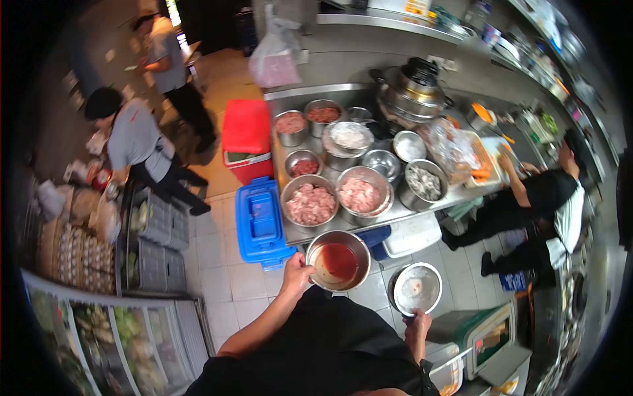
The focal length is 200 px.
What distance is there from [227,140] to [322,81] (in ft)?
1.861

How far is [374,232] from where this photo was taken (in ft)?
3.445

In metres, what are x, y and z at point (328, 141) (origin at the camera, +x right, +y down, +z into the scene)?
(0.014, -0.231, 0.781)

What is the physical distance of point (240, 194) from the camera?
111.8cm

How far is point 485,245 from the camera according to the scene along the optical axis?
180.1cm

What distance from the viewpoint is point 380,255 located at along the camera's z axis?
161.1 cm

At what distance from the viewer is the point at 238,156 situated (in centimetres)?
108.2

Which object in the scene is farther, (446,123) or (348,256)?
(446,123)

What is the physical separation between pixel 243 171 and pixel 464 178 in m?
1.211

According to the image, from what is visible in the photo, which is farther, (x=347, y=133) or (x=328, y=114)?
(x=328, y=114)

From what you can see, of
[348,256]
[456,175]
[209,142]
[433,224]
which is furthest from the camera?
[209,142]

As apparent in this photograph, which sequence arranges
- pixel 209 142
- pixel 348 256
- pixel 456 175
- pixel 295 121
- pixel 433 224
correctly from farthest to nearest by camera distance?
pixel 209 142 > pixel 433 224 > pixel 295 121 > pixel 456 175 > pixel 348 256

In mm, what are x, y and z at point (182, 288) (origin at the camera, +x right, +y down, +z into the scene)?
(-1295, 806, 1376)

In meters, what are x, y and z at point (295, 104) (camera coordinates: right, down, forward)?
(-0.162, -0.535, 1.030)

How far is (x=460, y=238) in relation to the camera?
5.745 feet

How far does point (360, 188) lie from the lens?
2.260ft

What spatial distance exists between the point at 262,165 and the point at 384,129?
27.40 inches

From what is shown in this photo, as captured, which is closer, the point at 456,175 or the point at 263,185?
the point at 456,175

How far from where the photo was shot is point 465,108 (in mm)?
1120

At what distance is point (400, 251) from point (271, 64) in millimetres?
1304

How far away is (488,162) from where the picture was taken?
3.034 ft

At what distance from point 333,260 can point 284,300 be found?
0.235 m

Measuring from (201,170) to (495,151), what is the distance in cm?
271.1
